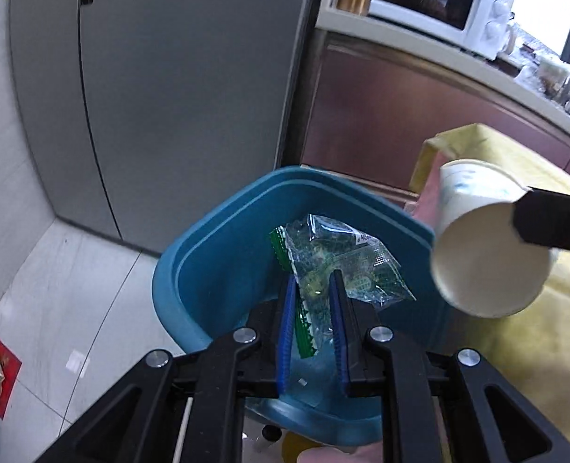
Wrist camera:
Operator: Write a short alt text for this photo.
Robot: A black gripper above a blue bin with a clear plastic wrapper in front of it and a white cup to the right.
Operator: Guess how far the white tiled floor seen at (75, 278) is from the lens. No need to be exact.
Robot: 832 mm.
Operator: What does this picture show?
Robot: A gripper's black fingers point toward a blue bin on a tiled floor, with a clear, green-edged wrapper, a white cup and a cloth-covered table also in view.
Operator: How far is point (410, 125) from me, looking through this camera? No need to be exact.
Robot: 558 mm.
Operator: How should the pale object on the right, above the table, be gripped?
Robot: Gently, so it isn't crushed.
